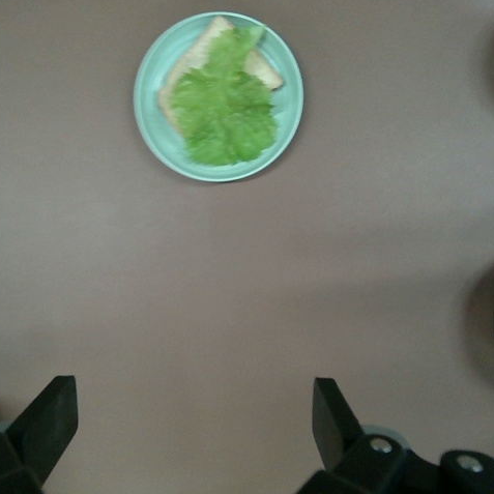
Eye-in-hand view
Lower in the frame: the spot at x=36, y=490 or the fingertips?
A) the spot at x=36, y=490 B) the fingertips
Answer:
A
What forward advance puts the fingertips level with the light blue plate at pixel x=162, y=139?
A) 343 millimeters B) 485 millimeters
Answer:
A
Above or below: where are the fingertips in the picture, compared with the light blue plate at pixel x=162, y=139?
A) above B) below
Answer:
B
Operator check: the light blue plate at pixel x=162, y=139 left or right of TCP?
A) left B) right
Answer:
A
